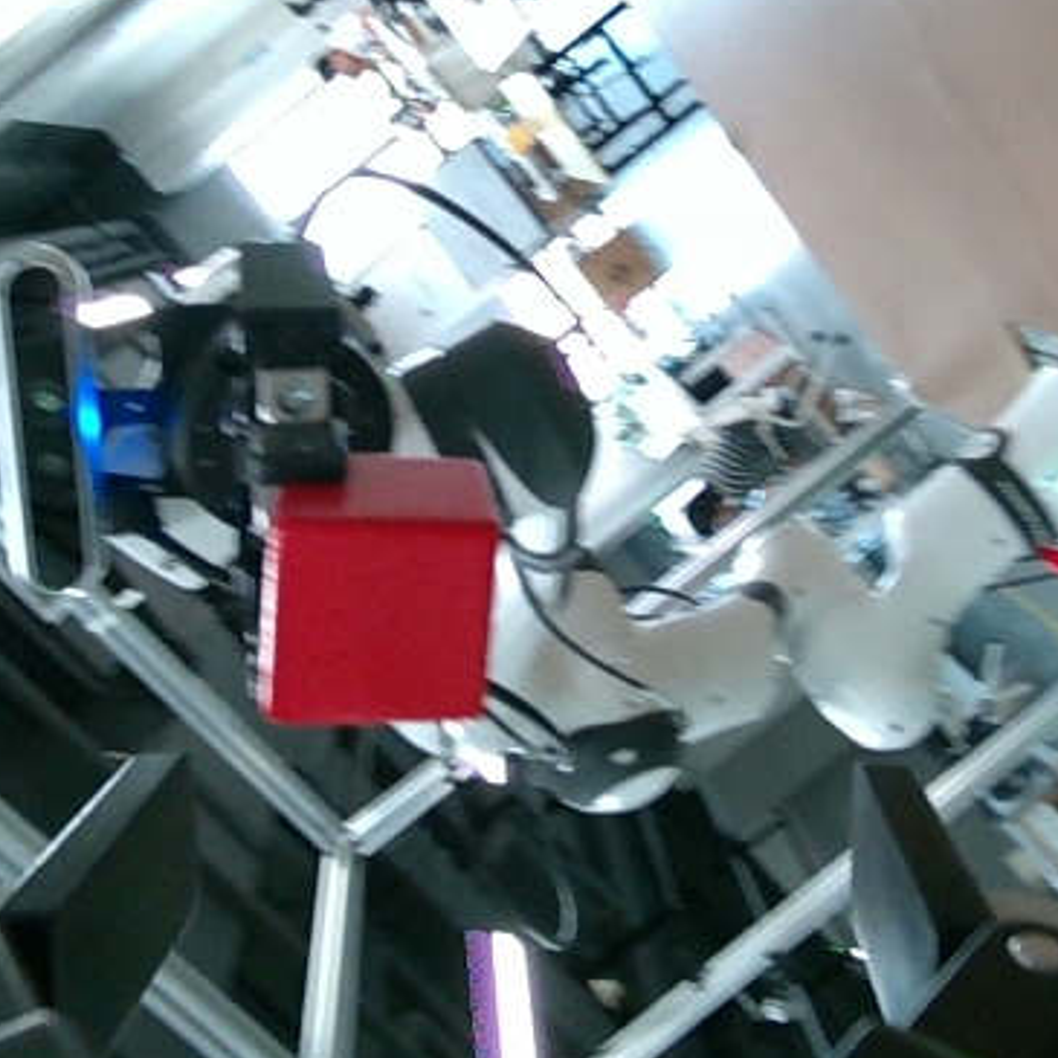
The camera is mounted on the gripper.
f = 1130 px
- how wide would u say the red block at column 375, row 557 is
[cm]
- 4.7 cm
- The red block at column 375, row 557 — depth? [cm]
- 23.2 cm
